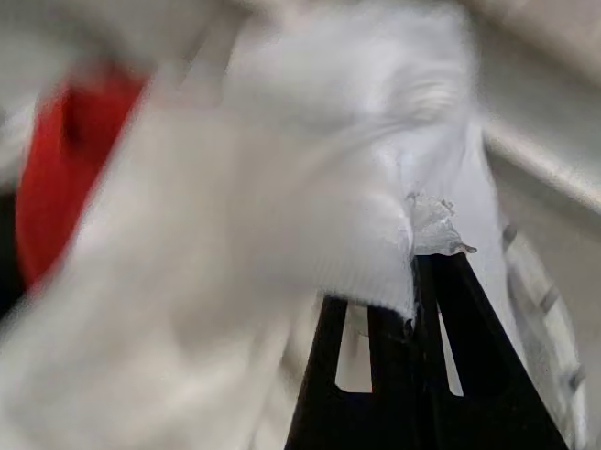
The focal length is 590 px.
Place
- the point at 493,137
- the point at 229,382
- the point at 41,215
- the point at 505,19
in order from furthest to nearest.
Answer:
the point at 493,137, the point at 505,19, the point at 41,215, the point at 229,382

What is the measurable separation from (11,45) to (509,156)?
1.704ft

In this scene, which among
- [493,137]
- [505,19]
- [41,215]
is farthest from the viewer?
[493,137]

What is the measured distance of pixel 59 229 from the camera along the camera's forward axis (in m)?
0.28

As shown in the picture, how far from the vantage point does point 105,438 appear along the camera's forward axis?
205 millimetres

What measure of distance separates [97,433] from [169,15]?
52.9 centimetres

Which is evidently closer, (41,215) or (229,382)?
(229,382)

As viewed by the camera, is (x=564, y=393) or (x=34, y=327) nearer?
(x=34, y=327)

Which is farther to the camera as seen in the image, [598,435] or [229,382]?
[598,435]

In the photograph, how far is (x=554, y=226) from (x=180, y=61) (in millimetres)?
453

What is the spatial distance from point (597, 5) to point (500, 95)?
0.433 feet

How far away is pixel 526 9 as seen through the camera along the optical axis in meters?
0.39

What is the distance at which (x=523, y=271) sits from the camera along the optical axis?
297mm

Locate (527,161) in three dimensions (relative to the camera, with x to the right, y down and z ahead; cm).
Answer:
(23.4, -6.6, 59.8)

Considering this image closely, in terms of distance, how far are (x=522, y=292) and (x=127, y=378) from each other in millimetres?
200

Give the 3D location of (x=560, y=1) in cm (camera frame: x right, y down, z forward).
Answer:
(17.6, -15.1, 39.0)

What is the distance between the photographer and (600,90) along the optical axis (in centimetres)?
40.6

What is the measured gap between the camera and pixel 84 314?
0.665 ft

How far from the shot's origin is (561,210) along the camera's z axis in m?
0.65

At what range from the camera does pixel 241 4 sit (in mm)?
609

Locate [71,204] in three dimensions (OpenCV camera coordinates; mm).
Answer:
(-106, -9, 283)

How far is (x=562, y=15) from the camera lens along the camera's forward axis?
390mm

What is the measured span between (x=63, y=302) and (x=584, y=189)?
1.764ft
